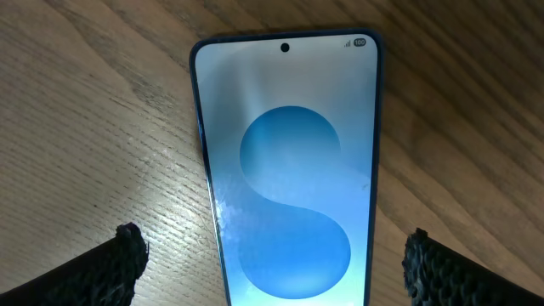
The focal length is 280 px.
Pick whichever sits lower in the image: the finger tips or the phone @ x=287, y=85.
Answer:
The finger tips
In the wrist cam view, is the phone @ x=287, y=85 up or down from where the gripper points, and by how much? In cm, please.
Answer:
Up by 4.8 cm
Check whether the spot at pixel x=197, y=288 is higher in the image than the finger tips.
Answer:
No
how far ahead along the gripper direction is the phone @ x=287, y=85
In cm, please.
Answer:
Roughly 4.1 cm
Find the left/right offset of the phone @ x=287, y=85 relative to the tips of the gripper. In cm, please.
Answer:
Right by 0.6 cm
